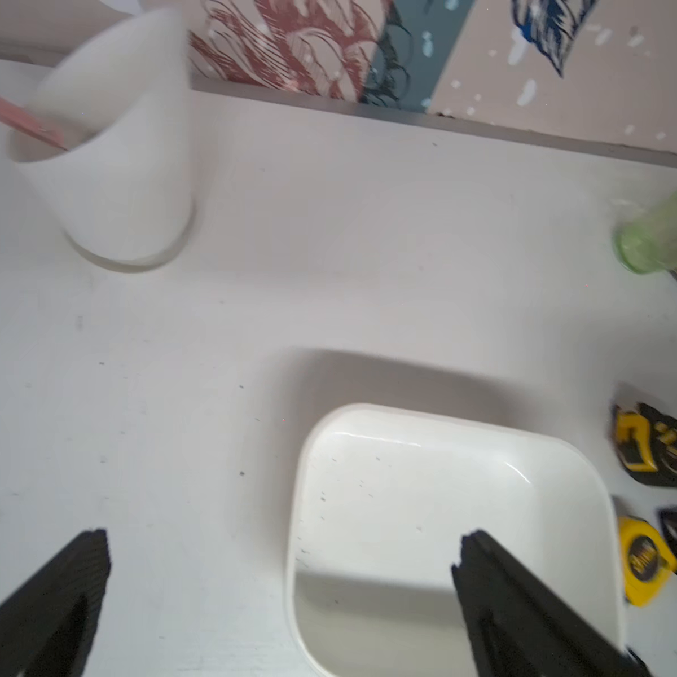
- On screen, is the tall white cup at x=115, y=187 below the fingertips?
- No
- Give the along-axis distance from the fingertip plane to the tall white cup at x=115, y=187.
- About 0.180 meters
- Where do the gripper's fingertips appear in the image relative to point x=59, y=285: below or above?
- Below
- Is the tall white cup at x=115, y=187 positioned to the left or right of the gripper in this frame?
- Left
